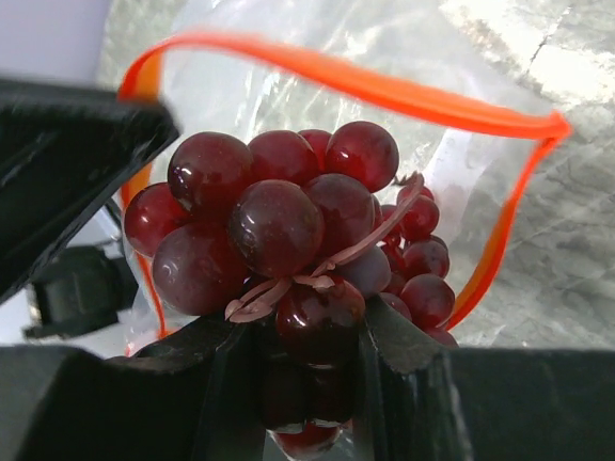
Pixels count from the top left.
How far away from the viewer does the point at (x=87, y=165) sit?
(1) 131 mm
(2) 73 mm
1
How far does the camera sit from the point at (x=523, y=234)?
(1) 249 mm
(2) 118 mm
1
What's the range from the camera to the point at (x=533, y=152)?
(1) 472 mm
(2) 238 mm
2
which one is more distant the point at (x=229, y=167) or the point at (x=334, y=449)
(1) the point at (x=334, y=449)
(2) the point at (x=229, y=167)
1
Need depth of the point at (x=251, y=367) from the camera.
(1) 241 mm
(2) 94 mm
(3) 150 mm
(4) 386 mm
2
Depth to the point at (x=37, y=123), please.
(1) 166 mm
(2) 118 mm
2
